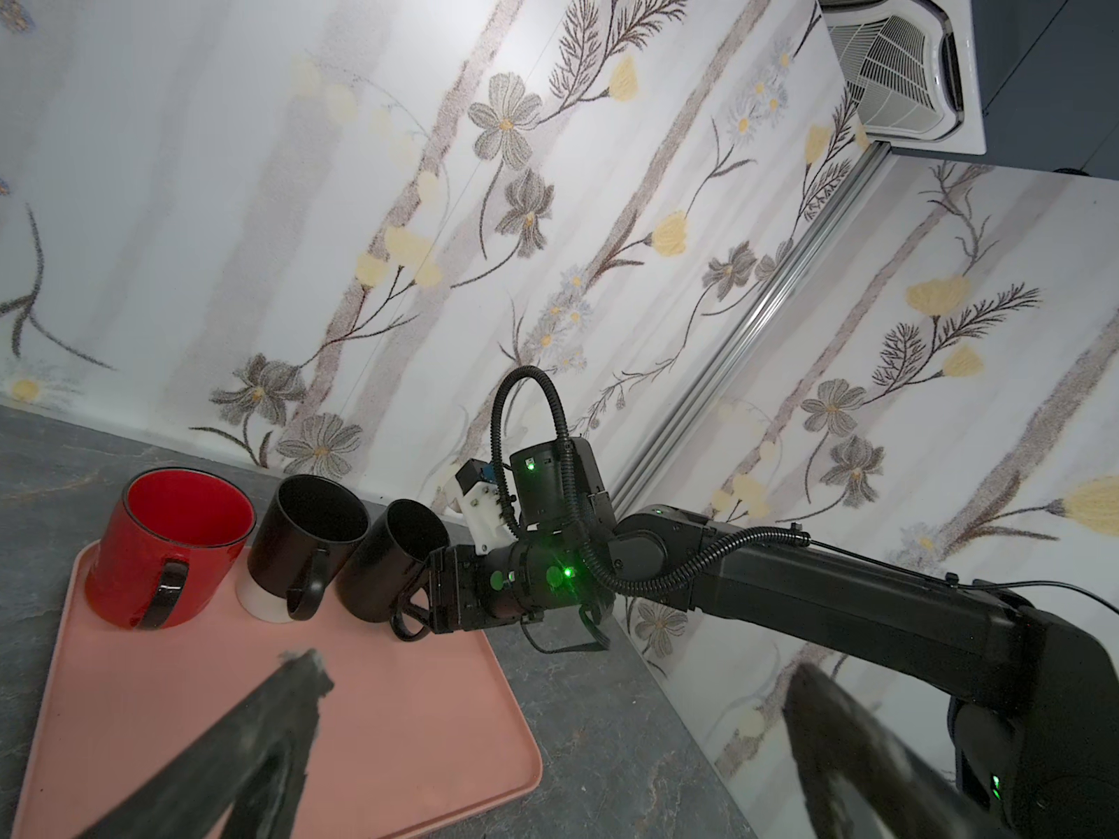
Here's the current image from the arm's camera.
A string stretched from the red mug located at (183,519) to the pink tray located at (426,749) would measure 11.1 in.
The true width of the dark mug located at (295,584) is 2.9 in.
